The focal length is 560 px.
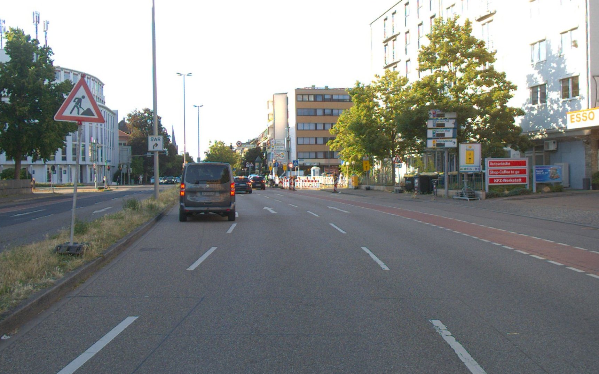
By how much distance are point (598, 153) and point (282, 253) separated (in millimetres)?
35430

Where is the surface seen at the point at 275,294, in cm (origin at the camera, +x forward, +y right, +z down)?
(730, -30, 133)

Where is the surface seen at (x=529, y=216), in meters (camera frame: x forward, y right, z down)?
(21.06, 8.65, 1.05)

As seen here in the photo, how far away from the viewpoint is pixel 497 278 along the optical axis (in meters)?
8.29

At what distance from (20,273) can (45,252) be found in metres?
1.96

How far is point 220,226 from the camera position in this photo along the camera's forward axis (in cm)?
1679

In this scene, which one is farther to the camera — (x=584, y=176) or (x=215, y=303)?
(x=584, y=176)

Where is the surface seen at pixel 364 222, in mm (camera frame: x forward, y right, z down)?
(18237, 2113, 1091)

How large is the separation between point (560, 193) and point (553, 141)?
224 inches

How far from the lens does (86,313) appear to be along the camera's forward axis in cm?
624

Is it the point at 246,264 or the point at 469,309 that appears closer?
the point at 469,309

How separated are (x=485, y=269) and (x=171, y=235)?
8.11m

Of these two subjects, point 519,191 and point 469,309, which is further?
point 519,191

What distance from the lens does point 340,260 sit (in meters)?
10.1

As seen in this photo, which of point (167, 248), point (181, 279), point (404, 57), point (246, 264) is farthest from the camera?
point (404, 57)

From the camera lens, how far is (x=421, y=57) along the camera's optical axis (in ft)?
119

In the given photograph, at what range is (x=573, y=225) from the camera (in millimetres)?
17483

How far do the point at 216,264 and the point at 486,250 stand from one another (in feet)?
18.1

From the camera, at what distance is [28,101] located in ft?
185

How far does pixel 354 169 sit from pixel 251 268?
54169 millimetres

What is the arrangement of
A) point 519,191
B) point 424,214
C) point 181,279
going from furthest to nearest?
point 519,191 → point 424,214 → point 181,279

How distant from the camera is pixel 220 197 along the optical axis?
58.9ft

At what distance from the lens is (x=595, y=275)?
8.55 meters
